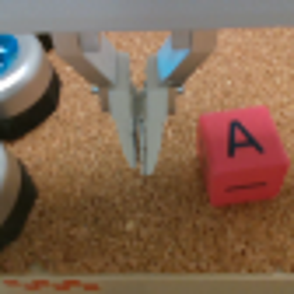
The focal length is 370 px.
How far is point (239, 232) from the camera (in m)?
0.180
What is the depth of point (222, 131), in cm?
17.5
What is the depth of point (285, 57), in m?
0.247
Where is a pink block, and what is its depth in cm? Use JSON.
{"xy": [243, 155], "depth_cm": 16.6}
